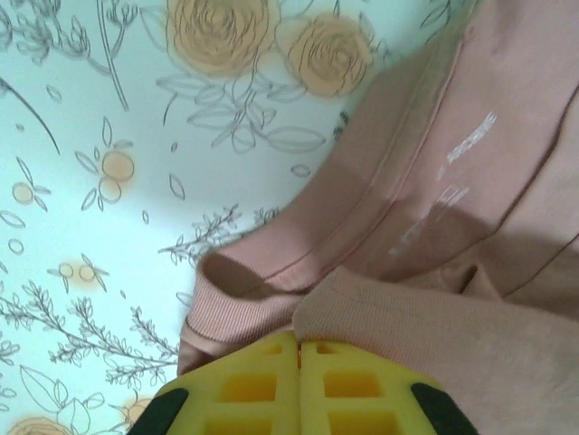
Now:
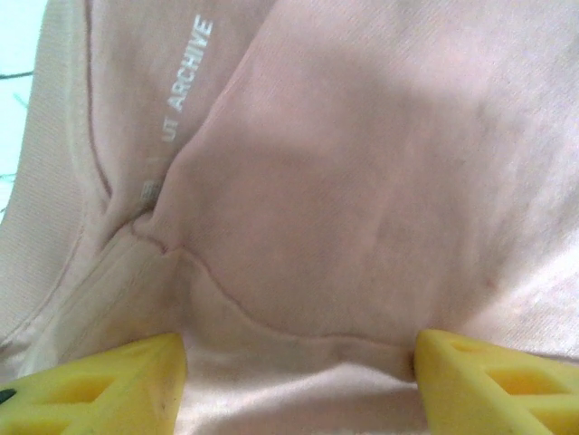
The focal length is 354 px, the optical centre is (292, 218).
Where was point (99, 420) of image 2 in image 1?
on the gripper
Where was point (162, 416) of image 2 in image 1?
on the gripper
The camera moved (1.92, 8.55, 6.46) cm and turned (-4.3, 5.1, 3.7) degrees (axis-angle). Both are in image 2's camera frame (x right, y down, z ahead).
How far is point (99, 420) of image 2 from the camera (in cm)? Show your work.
In image 1: it moves with the camera, so can't triangulate
Depth: about 5.6 cm
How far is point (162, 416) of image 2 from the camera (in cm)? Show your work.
In image 1: it moves with the camera, so can't triangulate
Depth: about 8.0 cm
